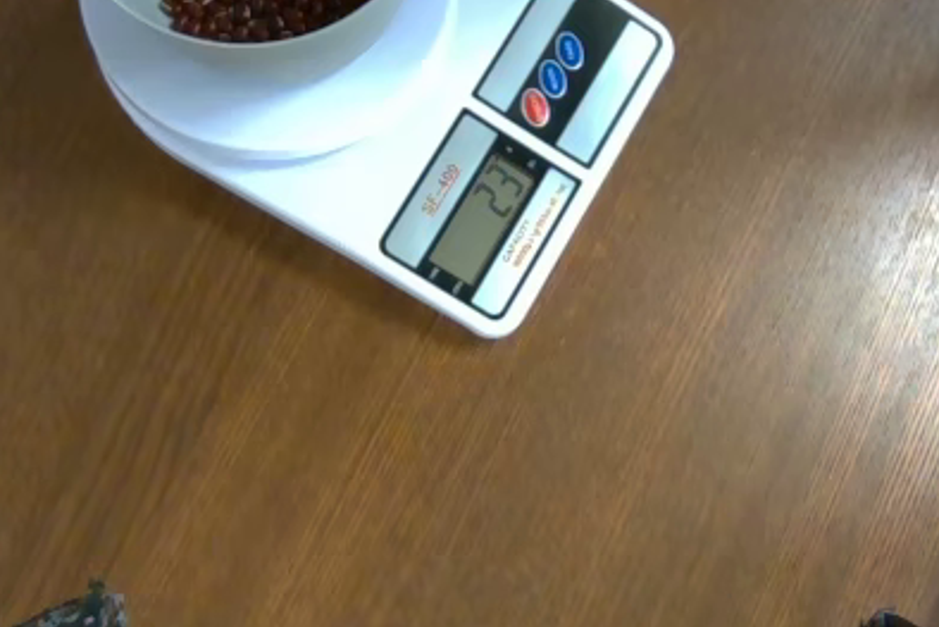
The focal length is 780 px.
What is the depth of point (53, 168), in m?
0.317
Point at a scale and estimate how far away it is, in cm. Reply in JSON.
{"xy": [432, 156], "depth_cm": 30.3}
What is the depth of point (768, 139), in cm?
33.5
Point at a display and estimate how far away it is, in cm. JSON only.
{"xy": [501, 191], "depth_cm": 30.6}
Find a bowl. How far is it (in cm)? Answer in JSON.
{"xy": [303, 56], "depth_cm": 25.3}
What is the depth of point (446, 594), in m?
0.301
